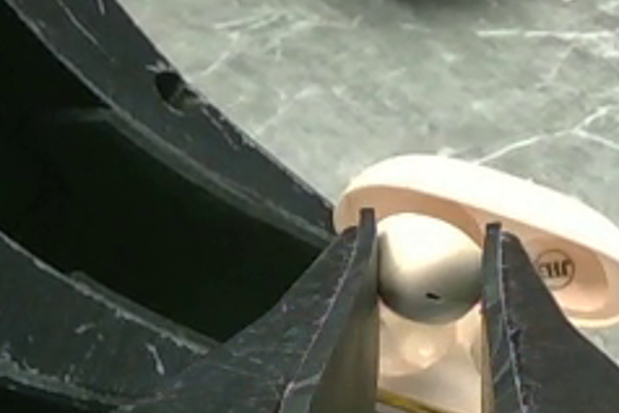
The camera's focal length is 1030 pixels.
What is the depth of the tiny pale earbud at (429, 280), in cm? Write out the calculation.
Physical size ~ 1.6 cm
Edge pixels: (429, 216), (429, 323)
Apparent size = 323 - 216 = 107 px
Distance from the camera = focal length * physical size / apparent size = 1030 * 1.6 / 107 = 15.4 cm
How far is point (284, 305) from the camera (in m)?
0.112
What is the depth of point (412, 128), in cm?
55.4
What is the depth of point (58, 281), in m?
0.141
